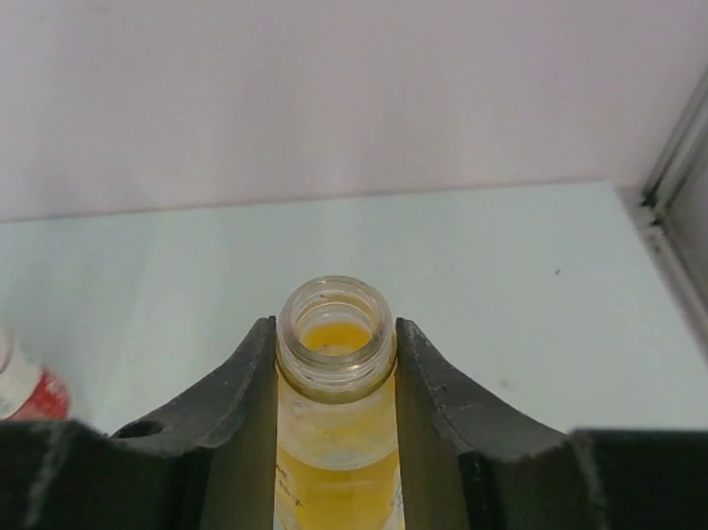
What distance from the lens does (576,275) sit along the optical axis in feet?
1.668

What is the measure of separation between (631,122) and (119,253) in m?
0.548

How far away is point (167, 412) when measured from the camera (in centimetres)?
8.4

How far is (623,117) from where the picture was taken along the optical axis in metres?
0.533

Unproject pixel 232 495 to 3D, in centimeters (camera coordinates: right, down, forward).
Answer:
(-1.8, 3.3, 7.4)

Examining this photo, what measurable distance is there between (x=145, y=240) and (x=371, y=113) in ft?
0.901

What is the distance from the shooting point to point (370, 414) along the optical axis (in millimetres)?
146

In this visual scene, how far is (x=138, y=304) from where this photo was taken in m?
0.505

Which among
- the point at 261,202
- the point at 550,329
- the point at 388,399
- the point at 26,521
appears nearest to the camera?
the point at 26,521

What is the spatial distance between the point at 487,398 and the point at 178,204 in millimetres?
551

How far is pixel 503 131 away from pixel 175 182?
35.0cm

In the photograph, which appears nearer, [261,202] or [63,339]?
[63,339]

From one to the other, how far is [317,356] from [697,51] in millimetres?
521

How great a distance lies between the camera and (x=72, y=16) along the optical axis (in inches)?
16.61

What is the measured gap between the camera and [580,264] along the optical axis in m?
0.517

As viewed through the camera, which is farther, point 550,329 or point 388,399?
point 550,329

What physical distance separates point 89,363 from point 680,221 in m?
0.618

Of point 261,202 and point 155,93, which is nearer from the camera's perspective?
point 155,93

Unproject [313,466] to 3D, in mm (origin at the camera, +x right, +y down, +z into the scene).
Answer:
(-12, 61, 156)

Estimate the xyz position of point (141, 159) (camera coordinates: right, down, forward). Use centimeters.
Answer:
(-22.1, -10.9, 53.8)

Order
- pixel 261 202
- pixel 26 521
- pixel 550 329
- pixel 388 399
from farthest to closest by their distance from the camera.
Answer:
pixel 261 202
pixel 550 329
pixel 388 399
pixel 26 521

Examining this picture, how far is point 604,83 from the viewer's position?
501 mm

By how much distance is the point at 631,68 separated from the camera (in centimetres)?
49.0
